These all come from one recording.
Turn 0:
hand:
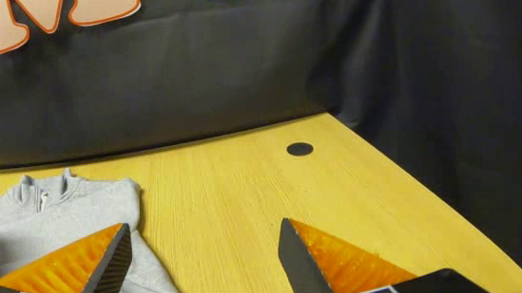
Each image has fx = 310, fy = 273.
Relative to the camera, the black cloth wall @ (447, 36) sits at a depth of 74.5 cm.
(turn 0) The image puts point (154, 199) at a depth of 51.0 cm.
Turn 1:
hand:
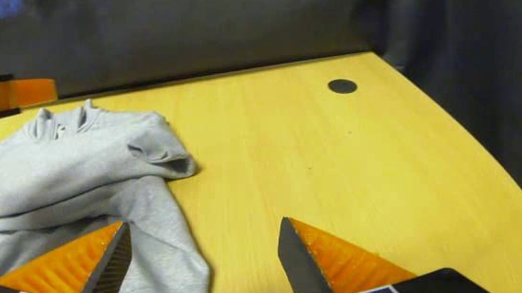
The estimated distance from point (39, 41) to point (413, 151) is 72.8 cm.
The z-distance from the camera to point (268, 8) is 56.7 cm.
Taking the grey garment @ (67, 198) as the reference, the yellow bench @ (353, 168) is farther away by 7.7 cm.
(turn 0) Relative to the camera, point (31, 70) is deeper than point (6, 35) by 7.2 cm.
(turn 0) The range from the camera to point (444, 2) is 70.2 cm.
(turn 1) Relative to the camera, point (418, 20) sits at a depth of 68.1 cm.
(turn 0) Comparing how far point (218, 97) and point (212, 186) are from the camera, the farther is point (218, 97).
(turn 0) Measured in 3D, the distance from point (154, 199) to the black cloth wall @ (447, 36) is 91.8 cm.
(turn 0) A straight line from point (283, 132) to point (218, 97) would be 17.8 cm long.
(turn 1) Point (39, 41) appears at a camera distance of 47.6 cm.
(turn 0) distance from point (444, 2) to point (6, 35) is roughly 114.4 cm
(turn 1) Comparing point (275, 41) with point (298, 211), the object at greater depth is point (275, 41).
